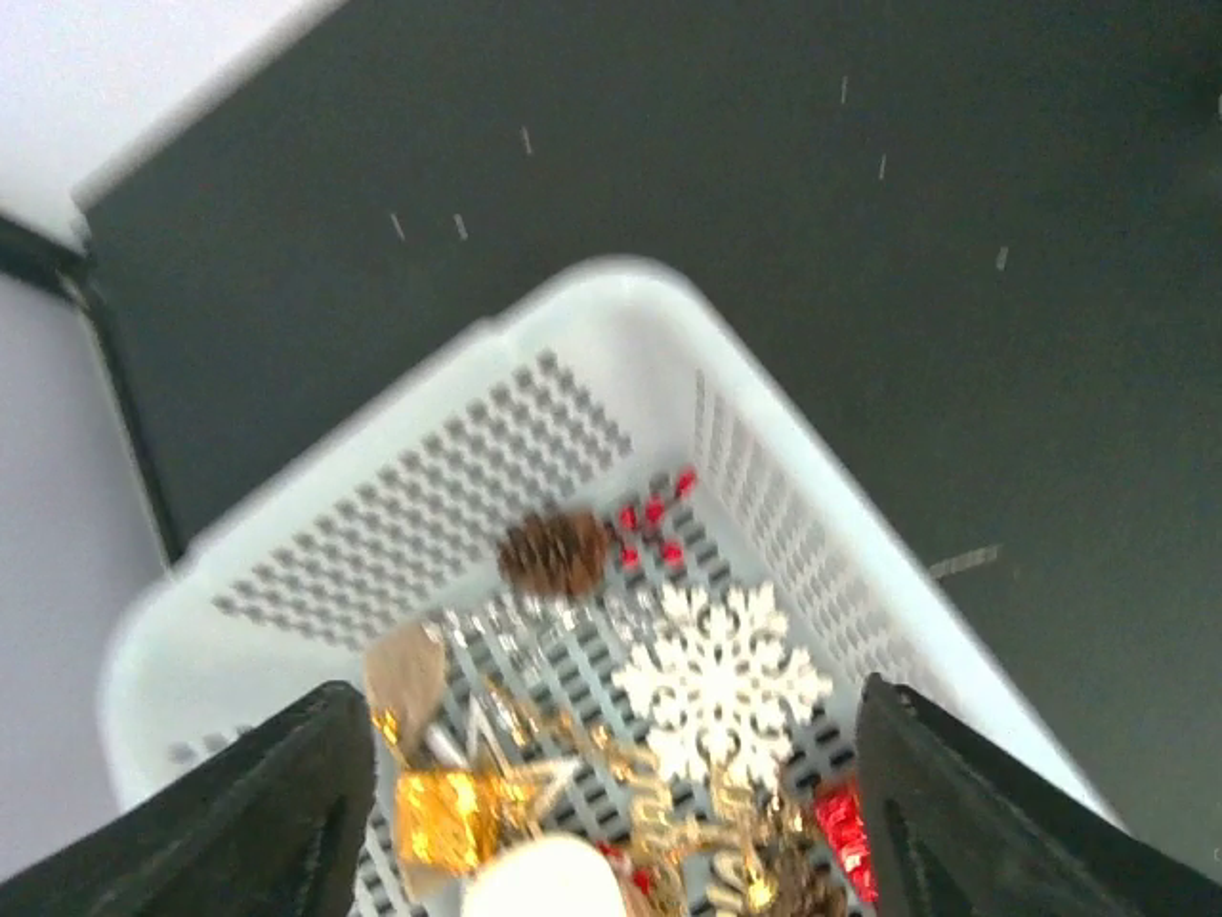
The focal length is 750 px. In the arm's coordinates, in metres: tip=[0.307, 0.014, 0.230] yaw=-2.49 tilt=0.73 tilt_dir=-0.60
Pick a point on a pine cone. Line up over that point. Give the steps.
Pine cone: at (556, 551)
Spot straight below the gripper: (768, 672)
Gap right in the image ≈ -0.080 m
Gap up in the image ≈ 0.047 m
Image right, in the arm's axes = (cos(yaw), sin(yaw)) = (cos(-2.49), sin(-2.49)) = (-0.795, -0.606)
Image up, in the arm's axes = (-sin(yaw), cos(yaw)) = (0.606, -0.795)
Move = gap right * image right + gap up * image up = -0.080 * (-0.795, -0.606) + 0.047 * (0.606, -0.795) = (0.092, 0.011) m
New position = tip + move = (0.307, 0.014) + (0.092, 0.011) = (0.399, 0.025) m
Distance to move = sqrt(0.092^2 + 0.011^2) = 0.093 m
Lined up before moving (within 0.02 m)? 0.093 >= 0.02, so no
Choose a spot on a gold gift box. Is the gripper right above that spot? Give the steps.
Gold gift box: at (449, 812)
Spot straight below the gripper: (768, 672)
Gap right in the image ≈ -0.116 m
Gap up in the image ≈ -0.052 m
Image right, in the arm's axes = (cos(yaw), sin(yaw)) = (cos(-2.49), sin(-2.49)) = (-0.795, -0.606)
Image up, in the arm's axes = (-sin(yaw), cos(yaw)) = (0.606, -0.795)
Move = gap right * image right + gap up * image up = -0.116 * (-0.795, -0.606) + (-0.052) * (0.606, -0.795) = (0.061, 0.112) m
New position = tip + move = (0.307, 0.014) + (0.061, 0.112) = (0.368, 0.126) m
Distance to move = sqrt(0.061^2 + 0.112^2) = 0.128 m
Lined up (within 0.02 m)? 0.128 >= 0.02, so no
